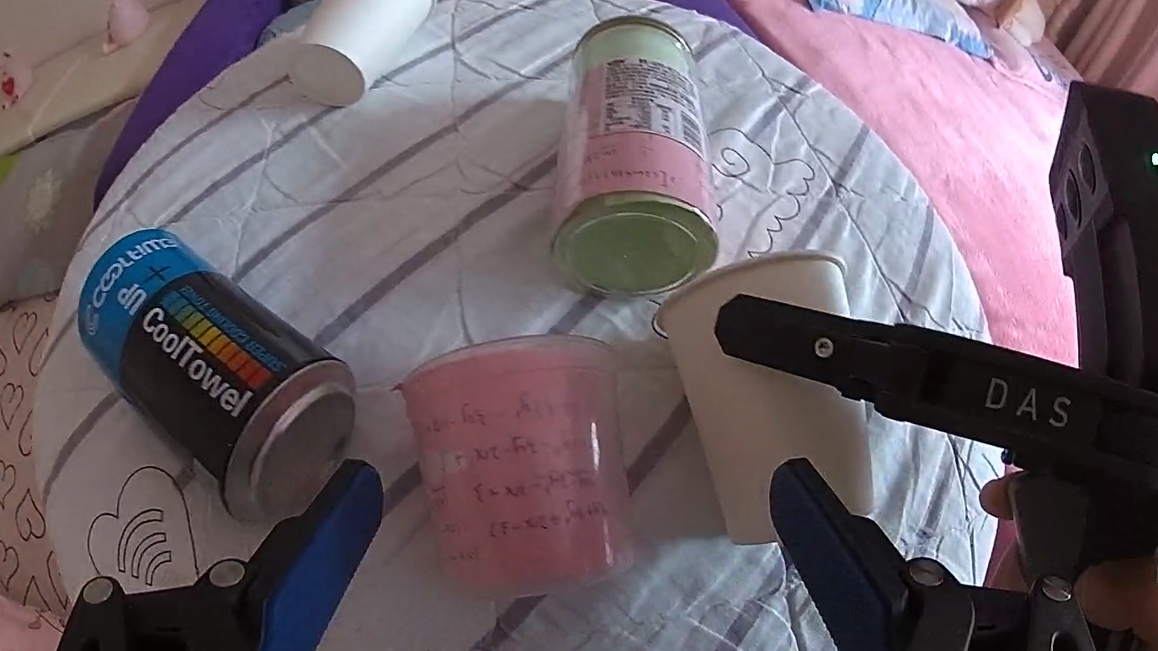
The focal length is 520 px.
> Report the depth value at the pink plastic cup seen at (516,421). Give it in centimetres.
Depth: 13.6 cm.
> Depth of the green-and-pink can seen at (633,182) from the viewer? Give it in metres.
The green-and-pink can seen at (633,182) sits about 0.175 m away.
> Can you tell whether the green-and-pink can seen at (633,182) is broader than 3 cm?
yes
